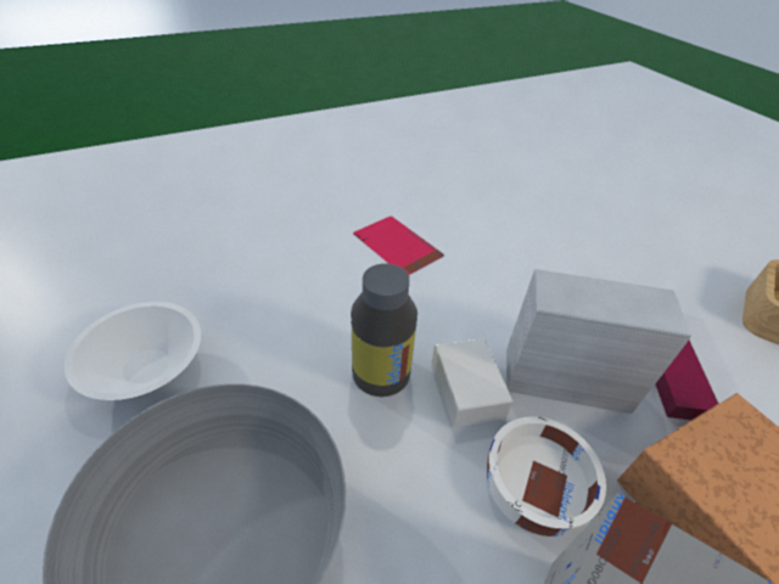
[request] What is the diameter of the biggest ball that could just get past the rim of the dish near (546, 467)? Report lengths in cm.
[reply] 6.2
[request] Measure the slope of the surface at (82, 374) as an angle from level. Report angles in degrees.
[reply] 48
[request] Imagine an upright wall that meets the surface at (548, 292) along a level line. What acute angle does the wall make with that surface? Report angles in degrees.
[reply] 90
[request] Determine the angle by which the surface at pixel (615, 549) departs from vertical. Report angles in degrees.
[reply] 52
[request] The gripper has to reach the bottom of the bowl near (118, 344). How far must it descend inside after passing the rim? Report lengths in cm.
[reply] 2.3
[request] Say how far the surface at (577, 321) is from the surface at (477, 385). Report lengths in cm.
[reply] 8.1
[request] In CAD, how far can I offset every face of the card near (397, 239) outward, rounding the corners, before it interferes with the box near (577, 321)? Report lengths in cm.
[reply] 11.7
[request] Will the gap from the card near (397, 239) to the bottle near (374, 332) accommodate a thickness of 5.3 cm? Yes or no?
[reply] yes
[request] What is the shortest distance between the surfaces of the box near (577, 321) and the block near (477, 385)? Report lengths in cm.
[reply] 0.9
